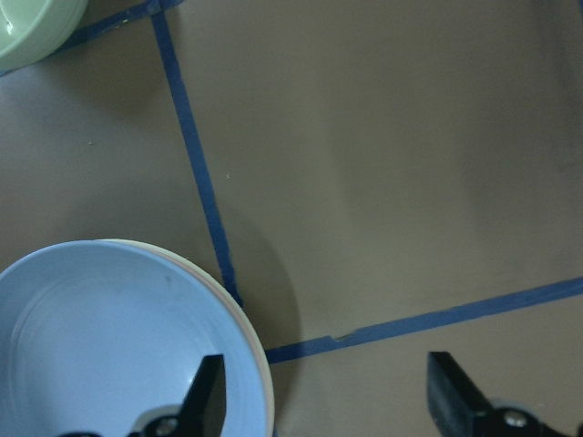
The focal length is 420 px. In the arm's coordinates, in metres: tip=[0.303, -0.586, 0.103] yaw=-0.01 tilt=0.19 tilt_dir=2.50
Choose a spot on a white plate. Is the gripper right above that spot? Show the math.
White plate: at (110, 327)
Where the gripper would land: (339, 310)
Gap right in the picture ≈ -0.153 m
Gap up in the picture ≈ -0.012 m
Picture right, in the arm's axes = (cos(yaw), sin(yaw)) = (cos(-0.01), sin(-0.01)) = (1.000, -0.010)
Picture up, in the arm's axes = (-sin(yaw), cos(yaw)) = (0.010, 1.000)
Move = gap right × picture right + gap up × picture up = -0.153 × (1.000, -0.010) + (-0.012) × (0.010, 1.000) = (-0.153, -0.010) m
Target = tip + move = (0.303, -0.586) + (-0.153, -0.010) = (0.150, -0.596) m
Length of the move = √((-0.153)² + (-0.010)²) = 0.153 m
Lined up (within 0.02 m)? 0.153 ≥ 0.02, so no
